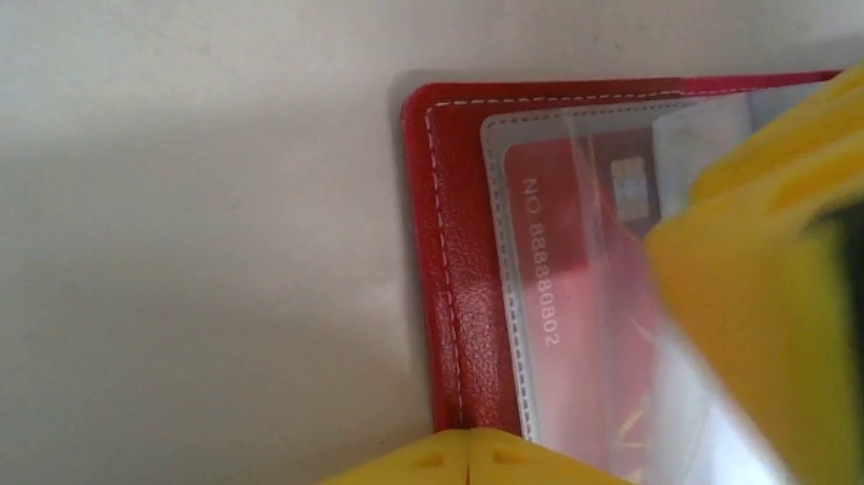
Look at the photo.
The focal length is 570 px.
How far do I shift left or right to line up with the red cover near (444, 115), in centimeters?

Left 0.4cm

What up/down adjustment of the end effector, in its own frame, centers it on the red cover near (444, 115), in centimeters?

Up 5.4cm

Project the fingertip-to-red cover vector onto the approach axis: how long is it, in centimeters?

1.1cm

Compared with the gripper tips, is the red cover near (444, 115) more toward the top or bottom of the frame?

Top

